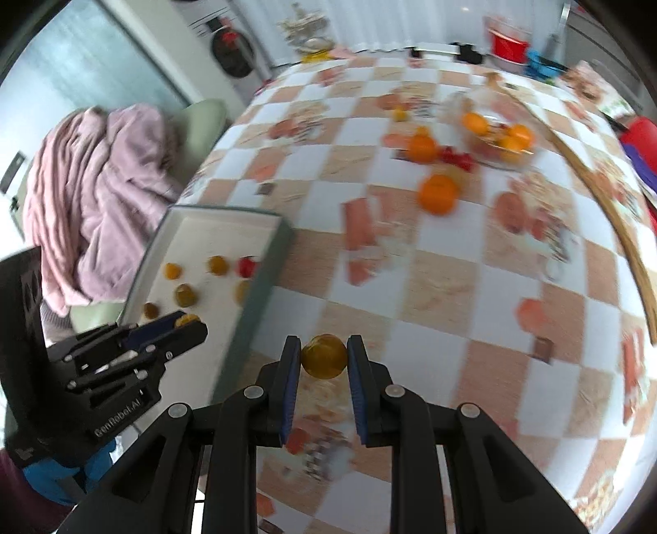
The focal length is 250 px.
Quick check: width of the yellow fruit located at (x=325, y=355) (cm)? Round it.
2 cm
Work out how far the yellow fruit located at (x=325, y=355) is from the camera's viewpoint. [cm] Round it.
11 cm
